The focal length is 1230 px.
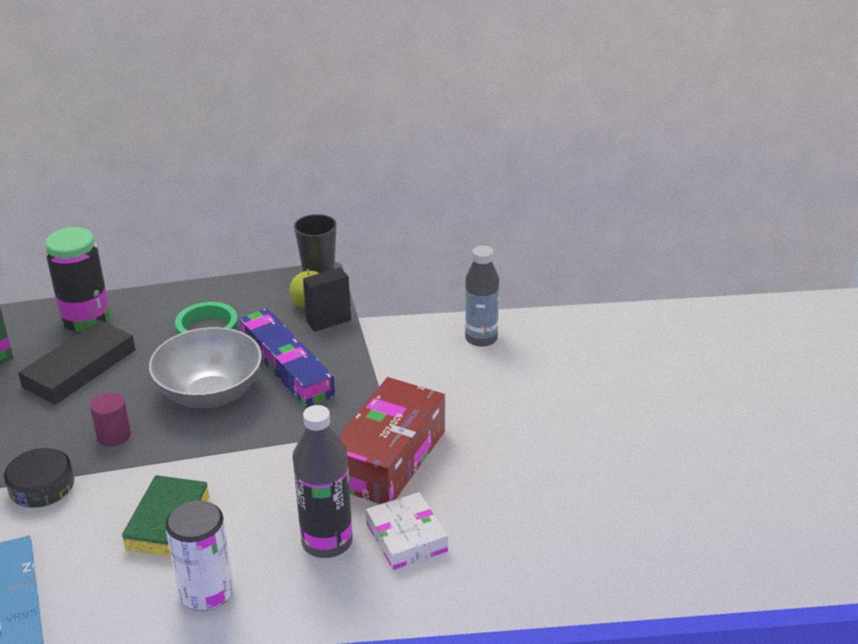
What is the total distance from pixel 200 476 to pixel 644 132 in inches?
40.82

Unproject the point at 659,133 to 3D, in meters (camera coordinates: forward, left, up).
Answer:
(2.190, -0.411, 0.336)

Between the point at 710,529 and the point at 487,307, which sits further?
the point at 487,307

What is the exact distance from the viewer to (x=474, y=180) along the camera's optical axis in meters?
2.212

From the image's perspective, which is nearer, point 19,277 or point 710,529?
point 710,529

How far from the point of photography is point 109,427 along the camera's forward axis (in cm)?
166.4

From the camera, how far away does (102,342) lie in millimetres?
1832

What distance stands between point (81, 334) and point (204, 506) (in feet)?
1.791

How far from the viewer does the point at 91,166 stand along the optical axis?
6.986ft

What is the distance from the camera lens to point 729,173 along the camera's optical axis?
7.382ft

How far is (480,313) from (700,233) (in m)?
0.676

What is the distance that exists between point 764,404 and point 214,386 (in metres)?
0.792

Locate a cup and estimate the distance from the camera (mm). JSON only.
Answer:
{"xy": [316, 241], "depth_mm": 1936}

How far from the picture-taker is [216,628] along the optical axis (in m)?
1.424

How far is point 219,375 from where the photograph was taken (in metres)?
1.805

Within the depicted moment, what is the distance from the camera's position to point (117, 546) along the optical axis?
1533 mm

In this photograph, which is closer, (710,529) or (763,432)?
(710,529)

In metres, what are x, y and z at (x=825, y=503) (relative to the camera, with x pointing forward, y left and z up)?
(1.580, -0.512, -0.234)
